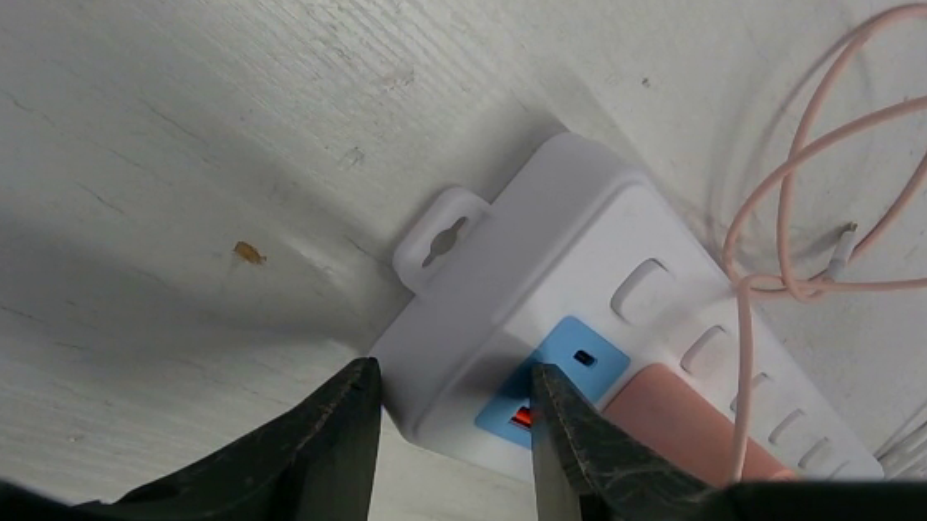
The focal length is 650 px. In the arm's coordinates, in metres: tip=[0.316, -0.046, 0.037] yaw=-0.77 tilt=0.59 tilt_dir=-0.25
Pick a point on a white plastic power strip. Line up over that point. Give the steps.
White plastic power strip: at (580, 240)
Spot straight below the gripper: (454, 376)
Error right in the image ≈ 0.026 m
Error up in the image ≈ 0.034 m
Image right, in the arm's axes = (cos(yaw), sin(yaw)) = (cos(-0.77), sin(-0.77)) = (0.718, -0.696)
Image up, in the arm's axes = (-sin(yaw), cos(yaw)) = (0.696, 0.718)
Move = error right · image right + error up · image up = 0.026 · (0.718, -0.696) + 0.034 · (0.696, 0.718) = (0.042, 0.006) m
Target = tip + move = (0.316, -0.046) + (0.042, 0.006) = (0.358, -0.040) m
Length of the move = √(0.042² + 0.006²) = 0.042 m
Already lined up (within 0.02 m)? 0.042 ≥ 0.02, so no
